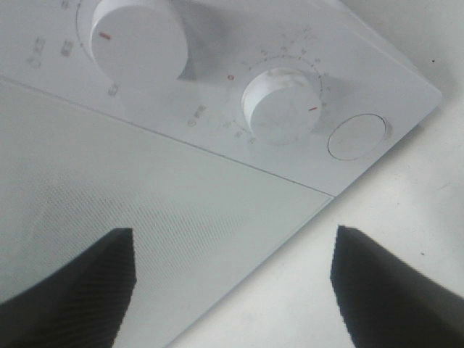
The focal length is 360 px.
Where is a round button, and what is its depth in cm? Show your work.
Pixel: (357, 137)
Endpoints: (332, 155), (381, 118)
Apparent size = sqrt((381 - 332)**2 + (155 - 118)**2) = 61 px
True size ~ 3.5 cm
Distance from the camera = focal length * true size / apparent size = 360 * 3.5 / 61 = 20.7 cm
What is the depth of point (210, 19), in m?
0.153
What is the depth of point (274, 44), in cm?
16.5
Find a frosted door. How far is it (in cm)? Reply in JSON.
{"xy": [109, 196], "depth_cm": 21.6}
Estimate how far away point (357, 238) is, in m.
0.106
